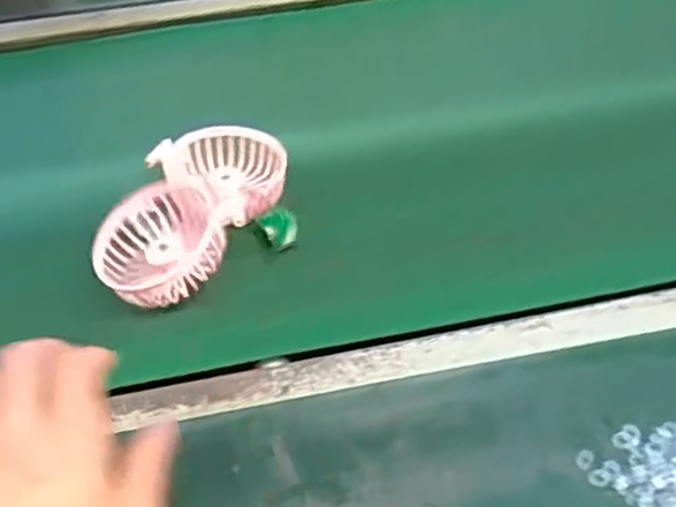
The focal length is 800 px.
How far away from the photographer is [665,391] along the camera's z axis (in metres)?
0.51

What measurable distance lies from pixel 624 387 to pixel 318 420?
19.0 cm

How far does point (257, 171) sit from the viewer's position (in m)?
0.59

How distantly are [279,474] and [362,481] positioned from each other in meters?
0.05

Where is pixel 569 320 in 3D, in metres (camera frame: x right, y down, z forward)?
(0.147, 0.044, 0.532)

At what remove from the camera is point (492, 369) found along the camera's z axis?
0.49m

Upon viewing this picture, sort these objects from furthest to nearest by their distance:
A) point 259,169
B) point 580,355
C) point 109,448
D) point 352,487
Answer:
point 259,169 > point 580,355 > point 352,487 > point 109,448

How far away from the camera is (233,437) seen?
0.45 m

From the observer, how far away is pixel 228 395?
47.8 centimetres

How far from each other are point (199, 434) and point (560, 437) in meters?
0.21

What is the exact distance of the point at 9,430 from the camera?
31.1 centimetres

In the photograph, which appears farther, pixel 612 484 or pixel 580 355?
pixel 580 355

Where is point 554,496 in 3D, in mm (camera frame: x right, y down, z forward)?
(118, 135, 452)

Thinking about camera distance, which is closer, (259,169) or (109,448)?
(109,448)

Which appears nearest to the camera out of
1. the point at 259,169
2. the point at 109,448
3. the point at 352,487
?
the point at 109,448

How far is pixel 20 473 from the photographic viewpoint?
0.29m

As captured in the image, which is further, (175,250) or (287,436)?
(175,250)

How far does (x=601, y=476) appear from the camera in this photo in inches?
18.11

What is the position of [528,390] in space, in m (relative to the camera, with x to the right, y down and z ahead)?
(0.111, 0.082, 0.487)

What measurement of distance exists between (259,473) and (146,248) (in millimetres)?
182

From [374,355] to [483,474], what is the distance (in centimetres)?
9.8

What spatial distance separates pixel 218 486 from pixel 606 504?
0.21 metres

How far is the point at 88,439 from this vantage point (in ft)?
1.01
